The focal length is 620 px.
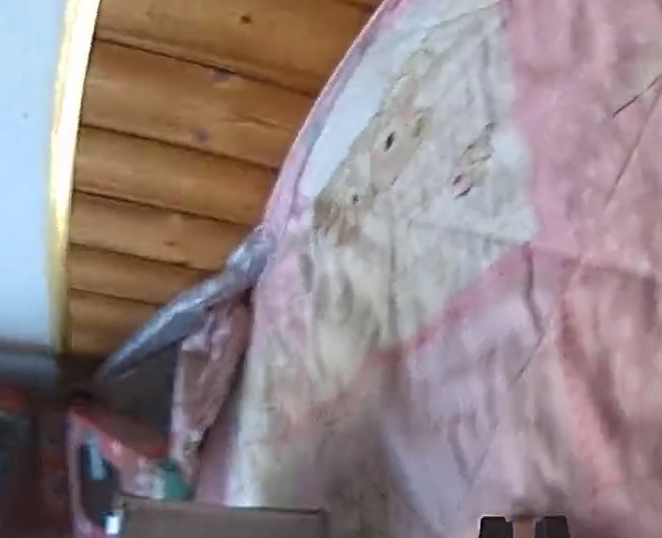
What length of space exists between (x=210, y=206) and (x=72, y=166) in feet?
0.471

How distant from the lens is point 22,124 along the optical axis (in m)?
0.496

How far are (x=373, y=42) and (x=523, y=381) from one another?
0.288 metres

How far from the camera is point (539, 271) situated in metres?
0.195

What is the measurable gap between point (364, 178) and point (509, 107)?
0.159m

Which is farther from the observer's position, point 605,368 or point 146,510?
point 146,510

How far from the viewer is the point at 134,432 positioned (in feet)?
2.387

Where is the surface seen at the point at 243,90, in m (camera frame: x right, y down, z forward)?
(-0.074, -0.140, 0.469)

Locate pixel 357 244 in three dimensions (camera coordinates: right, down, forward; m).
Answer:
(0.016, -0.015, 0.370)

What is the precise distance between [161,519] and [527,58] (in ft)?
0.931

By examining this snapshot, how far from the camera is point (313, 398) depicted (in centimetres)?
39.1

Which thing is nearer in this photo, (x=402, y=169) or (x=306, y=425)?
(x=402, y=169)

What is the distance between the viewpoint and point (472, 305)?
0.756 feet

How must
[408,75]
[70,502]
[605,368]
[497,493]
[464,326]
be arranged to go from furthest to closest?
[70,502], [408,75], [464,326], [497,493], [605,368]

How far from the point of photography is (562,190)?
0.193 meters

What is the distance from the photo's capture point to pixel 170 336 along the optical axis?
2.447ft

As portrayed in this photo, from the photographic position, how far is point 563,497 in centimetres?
15.8

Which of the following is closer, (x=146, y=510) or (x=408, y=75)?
(x=146, y=510)

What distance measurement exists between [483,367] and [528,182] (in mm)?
69

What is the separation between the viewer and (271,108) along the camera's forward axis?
48.4 cm

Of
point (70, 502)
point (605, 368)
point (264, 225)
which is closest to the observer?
point (605, 368)

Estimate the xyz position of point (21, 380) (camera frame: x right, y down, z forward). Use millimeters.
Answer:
(-483, 141, 846)

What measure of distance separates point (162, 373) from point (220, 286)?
7.93 inches
